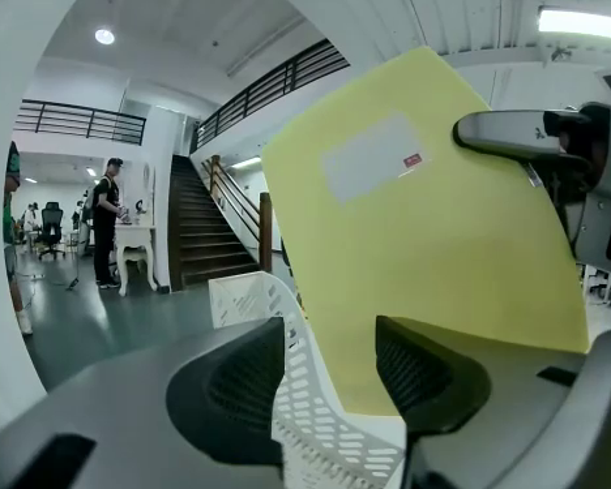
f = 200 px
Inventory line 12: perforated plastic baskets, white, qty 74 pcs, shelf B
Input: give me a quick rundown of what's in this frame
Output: A wrist-style camera view of black gripper fingers, a white perforated plastic basket and a large yellow panel, with a staircase, railings and a few people in a big white indoor space behind.
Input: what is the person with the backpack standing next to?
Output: They're standing next to a white table with curved legs.
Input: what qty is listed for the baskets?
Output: 74 pcs
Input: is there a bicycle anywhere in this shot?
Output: No, no bicycle visible.
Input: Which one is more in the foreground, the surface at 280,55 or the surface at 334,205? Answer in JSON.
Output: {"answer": "surface at 334,205"}
